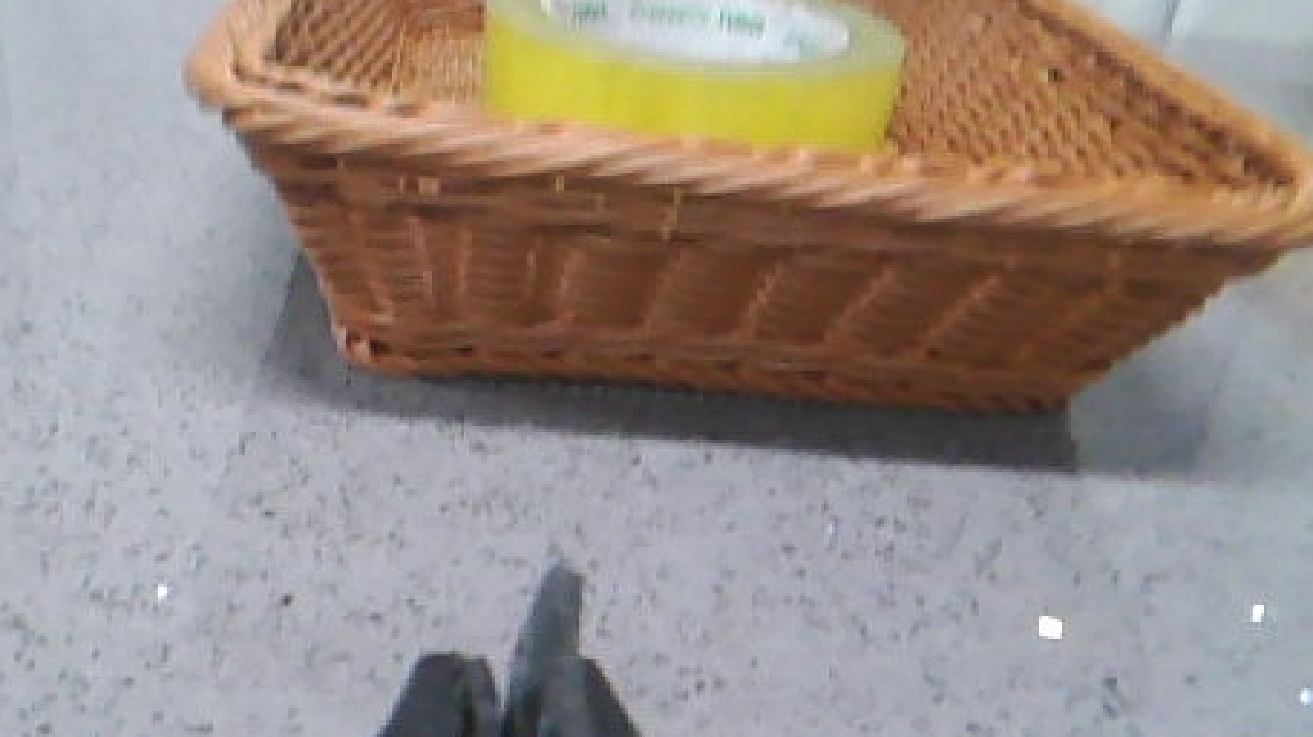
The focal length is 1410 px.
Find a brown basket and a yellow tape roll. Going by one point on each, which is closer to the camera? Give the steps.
Brown basket: at (1066, 191), depth ≈ 26.9 cm
Yellow tape roll: at (585, 67), depth ≈ 33.4 cm
Comparison: 26.9 < 33.4
Closer: brown basket
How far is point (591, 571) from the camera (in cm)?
25.9
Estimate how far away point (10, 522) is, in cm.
25.4
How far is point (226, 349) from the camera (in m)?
0.32
